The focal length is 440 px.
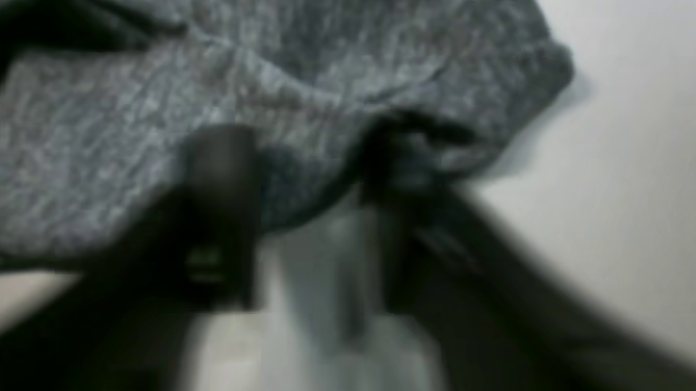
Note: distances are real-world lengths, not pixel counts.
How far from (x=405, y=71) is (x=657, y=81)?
5.9 centimetres

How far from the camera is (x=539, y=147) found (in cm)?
10.9

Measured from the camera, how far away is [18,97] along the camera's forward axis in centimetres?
11.7

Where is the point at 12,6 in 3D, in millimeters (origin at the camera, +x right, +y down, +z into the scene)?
(-94, -53, 116)

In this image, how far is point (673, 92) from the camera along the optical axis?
0.358 ft

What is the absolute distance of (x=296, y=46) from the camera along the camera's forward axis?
111 mm

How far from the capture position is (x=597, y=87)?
11.1cm

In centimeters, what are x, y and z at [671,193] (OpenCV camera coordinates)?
(7.4, 0.0, 10.8)

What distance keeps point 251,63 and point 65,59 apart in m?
0.057

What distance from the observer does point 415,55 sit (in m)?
0.110

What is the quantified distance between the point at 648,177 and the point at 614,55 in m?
0.030

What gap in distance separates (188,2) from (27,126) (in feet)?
0.183

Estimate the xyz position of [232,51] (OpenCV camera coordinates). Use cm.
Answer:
(-3.0, -3.7, 11.1)

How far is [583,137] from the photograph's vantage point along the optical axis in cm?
11.1

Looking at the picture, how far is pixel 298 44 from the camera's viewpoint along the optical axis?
11.1 centimetres

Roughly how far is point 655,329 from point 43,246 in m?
0.147

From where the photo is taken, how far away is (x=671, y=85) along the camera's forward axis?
0.358 ft
